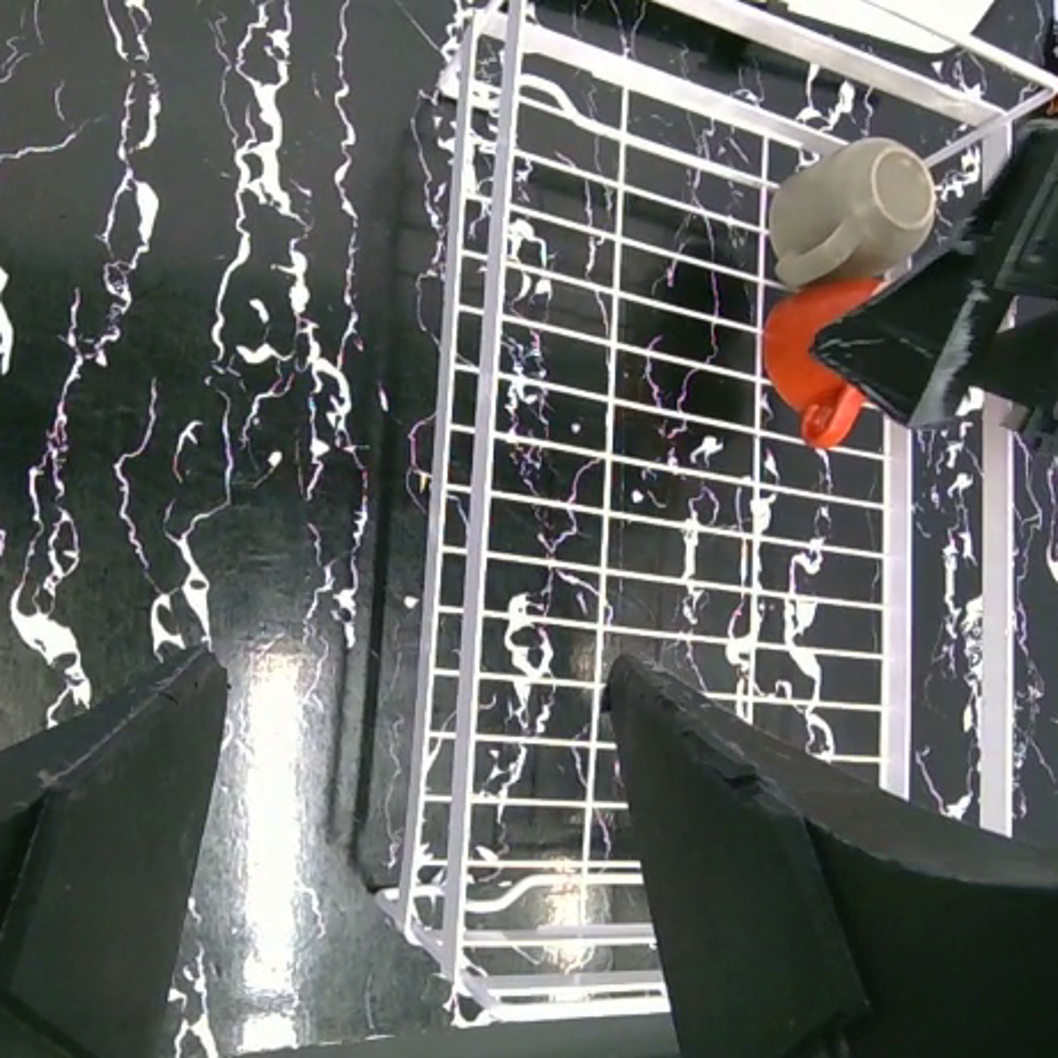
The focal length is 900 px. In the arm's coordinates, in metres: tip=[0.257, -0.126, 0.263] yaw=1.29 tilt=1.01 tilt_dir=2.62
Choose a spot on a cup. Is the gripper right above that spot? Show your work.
Cup: at (850, 216)
Going straight down, the gripper lands at: (217, 657)
Offset right in the image ≈ 0.270 m
Offset up in the image ≈ 0.206 m
Image right, in the arm's axes = (cos(yaw), sin(yaw)) = (cos(1.29), sin(1.29)) = (0.277, 0.961)
Image up, in the arm's axes = (-sin(yaw), cos(yaw)) = (-0.961, 0.277)
Move = offset right · image right + offset up · image up = 0.270 · (0.277, 0.961) + 0.206 · (-0.961, 0.277) = (-0.123, 0.317) m
Goal = tip + move = (0.257, -0.126) + (-0.123, 0.317) = (0.134, 0.191) m
Distance to move = √((-0.123)² + 0.317²) = 0.340 m
Lined up (within 0.02 m)? 0.340 ≥ 0.02, so no
